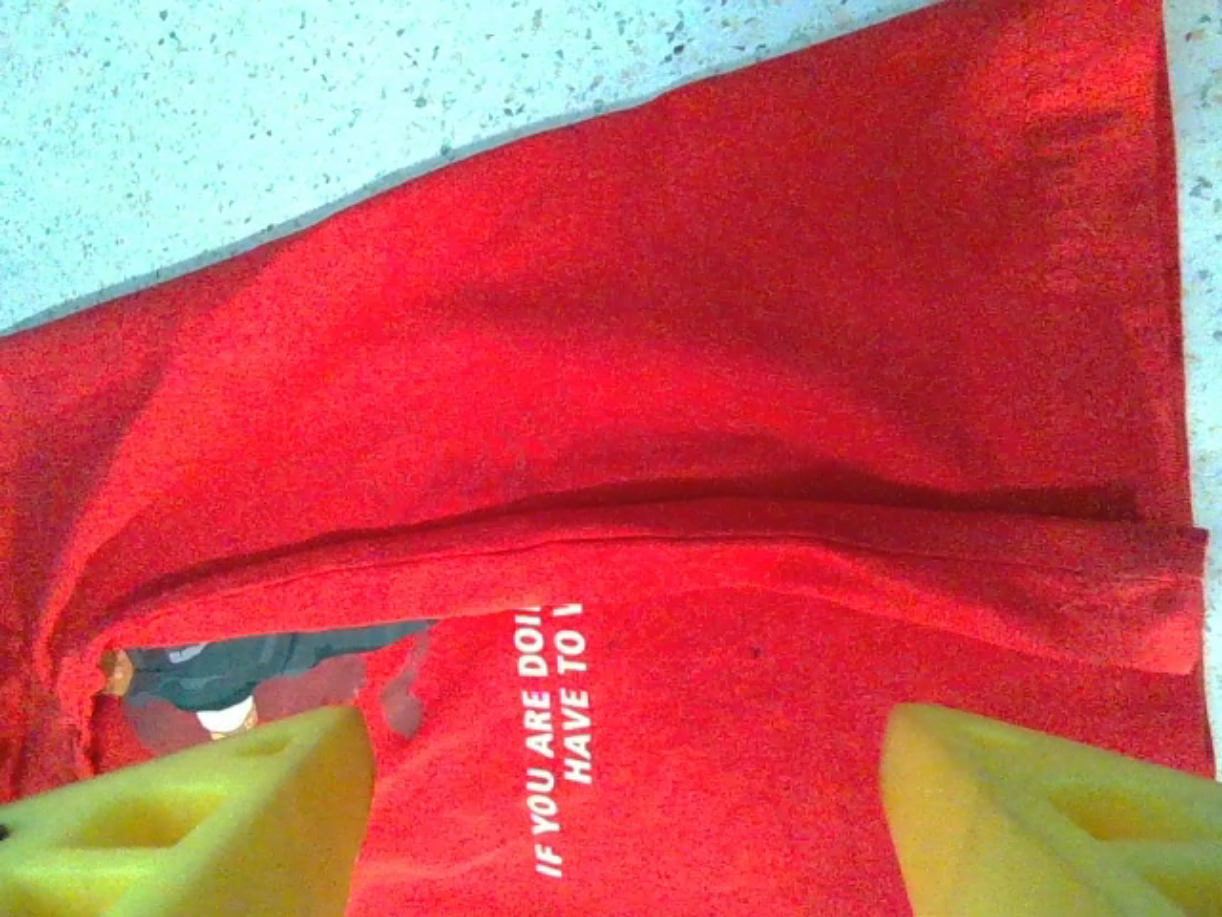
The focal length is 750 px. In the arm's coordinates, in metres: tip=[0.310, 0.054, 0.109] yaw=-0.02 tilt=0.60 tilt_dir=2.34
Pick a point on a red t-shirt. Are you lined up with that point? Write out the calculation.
Red t-shirt: pixel (764, 344)
Going straight down, the gripper lands at: (793, 597)
Error right in the image ≈ -0.008 m
Error up in the image ≈ 0.059 m
Image right, in the arm's axes = (cos(yaw), sin(yaw)) = (cos(-0.02), sin(-0.02)) = (1.000, -0.020)
Image up, in the arm's axes = (-sin(yaw), cos(yaw)) = (0.020, 1.000)
Move = error right * image right + error up * image up = -0.008 * (1.000, -0.020) + 0.059 * (0.020, 1.000) = (-0.007, 0.059) m
Target = tip + move = (0.310, 0.054) + (-0.007, 0.059) = (0.303, 0.113) m
Length of the move = sqrt((-0.007)^2 + 0.059^2) = 0.059 m
Lined up (within 0.02 m)? 0.059 >= 0.02, so no
